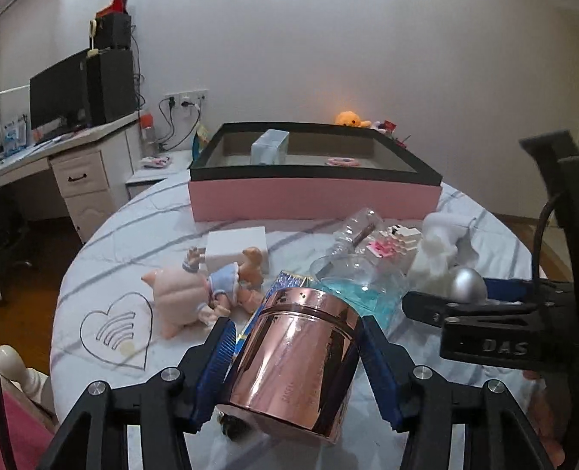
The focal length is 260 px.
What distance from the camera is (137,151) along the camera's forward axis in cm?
113.4

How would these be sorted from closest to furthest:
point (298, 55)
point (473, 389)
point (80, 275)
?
1. point (473, 389)
2. point (80, 275)
3. point (298, 55)

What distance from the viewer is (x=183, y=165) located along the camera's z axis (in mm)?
1170

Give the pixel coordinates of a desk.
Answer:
[63,160]

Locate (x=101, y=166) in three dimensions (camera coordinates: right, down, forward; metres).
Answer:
(-0.744, -0.287, 0.832)

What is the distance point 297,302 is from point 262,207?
0.179 metres

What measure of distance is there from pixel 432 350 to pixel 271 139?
0.280 metres

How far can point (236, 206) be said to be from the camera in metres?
0.258

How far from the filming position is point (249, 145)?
43.7 centimetres

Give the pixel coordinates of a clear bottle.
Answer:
(360,225)

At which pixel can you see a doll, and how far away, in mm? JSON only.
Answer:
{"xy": [196, 293], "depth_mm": 149}

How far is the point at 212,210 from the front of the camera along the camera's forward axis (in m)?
0.257

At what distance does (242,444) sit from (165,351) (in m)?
0.072

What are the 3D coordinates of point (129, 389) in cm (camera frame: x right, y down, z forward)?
(-5.1, 4.8, 6.2)

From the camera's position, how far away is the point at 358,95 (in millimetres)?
1269

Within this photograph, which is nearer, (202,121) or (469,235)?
(469,235)

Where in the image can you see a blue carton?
[291,280]

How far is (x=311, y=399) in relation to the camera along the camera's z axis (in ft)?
0.229

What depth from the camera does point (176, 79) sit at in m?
1.121

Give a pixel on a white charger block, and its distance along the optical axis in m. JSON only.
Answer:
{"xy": [235, 246], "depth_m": 0.198}

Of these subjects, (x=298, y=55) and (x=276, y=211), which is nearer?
(x=276, y=211)

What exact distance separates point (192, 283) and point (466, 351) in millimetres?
153

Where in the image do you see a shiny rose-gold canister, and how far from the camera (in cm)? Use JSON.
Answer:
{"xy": [295, 362], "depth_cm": 7.7}
